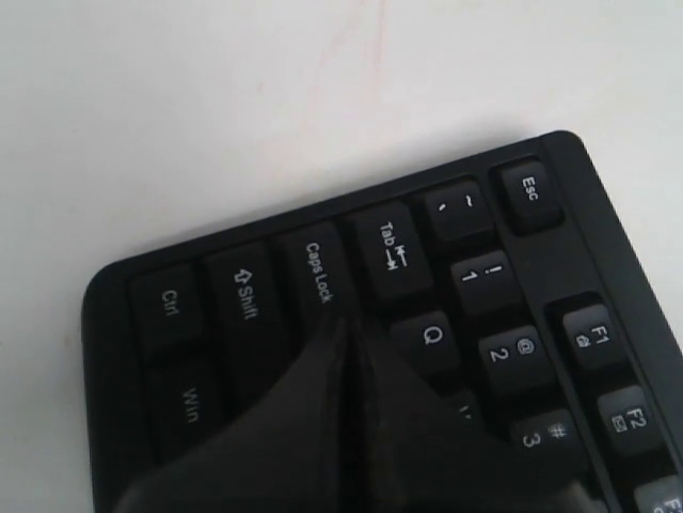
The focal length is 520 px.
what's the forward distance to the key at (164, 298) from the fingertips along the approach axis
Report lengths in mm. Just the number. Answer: 18
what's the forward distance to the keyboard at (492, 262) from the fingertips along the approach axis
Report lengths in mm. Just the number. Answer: 18
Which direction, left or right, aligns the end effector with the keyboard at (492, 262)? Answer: right
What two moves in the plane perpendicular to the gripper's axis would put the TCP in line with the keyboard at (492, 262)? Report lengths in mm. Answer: right by 36, up by 22
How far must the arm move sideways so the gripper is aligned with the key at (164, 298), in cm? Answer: left by 4.5
